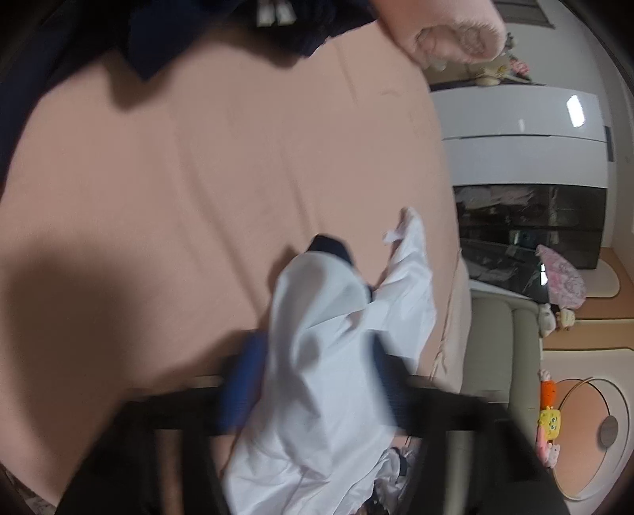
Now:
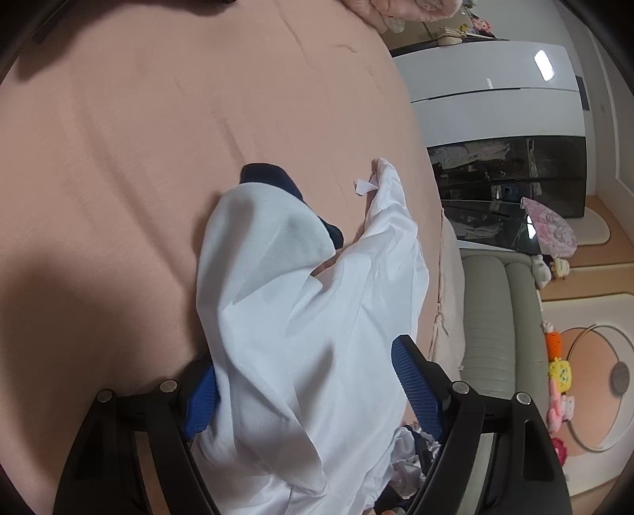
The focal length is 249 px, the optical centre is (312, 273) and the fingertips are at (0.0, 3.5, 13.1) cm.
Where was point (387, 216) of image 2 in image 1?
[407, 265]
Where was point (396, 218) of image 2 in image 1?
[415, 267]
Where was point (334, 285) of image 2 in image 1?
[360, 324]
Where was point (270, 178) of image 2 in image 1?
[334, 250]
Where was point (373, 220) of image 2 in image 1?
[395, 268]
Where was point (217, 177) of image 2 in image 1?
[288, 230]
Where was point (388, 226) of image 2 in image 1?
[407, 273]
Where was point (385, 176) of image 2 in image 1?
[410, 227]
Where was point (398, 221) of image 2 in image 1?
[415, 269]
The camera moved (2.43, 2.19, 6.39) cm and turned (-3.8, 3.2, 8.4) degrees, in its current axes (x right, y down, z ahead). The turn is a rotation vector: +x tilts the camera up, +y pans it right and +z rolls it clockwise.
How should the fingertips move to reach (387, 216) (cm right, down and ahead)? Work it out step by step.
Same point in image 1: (407, 265)
Lens distortion: too large to triangulate
Estimated depth ≈ 26.3 cm
Right of the camera ≈ 8.4 cm
Down from the camera ≈ -6.4 cm
From the fingertips = (right, down, depth) − fingertips = (8.4, -6.4, 26.3) − (0.0, 3.5, 13.1) = (8.4, -9.9, 13.2) cm
Between the fingers? no
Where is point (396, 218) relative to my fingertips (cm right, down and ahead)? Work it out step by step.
Same point in image 1: (415, 267)
Lens distortion: too large to triangulate
Estimated depth ≈ 27.4 cm
Right of the camera ≈ 9.9 cm
Down from the camera ≈ -6.5 cm
From the fingertips = (right, down, depth) − fingertips = (9.9, -6.5, 27.4) − (0.0, 3.5, 13.1) = (9.9, -10.0, 14.3) cm
Between the fingers? no
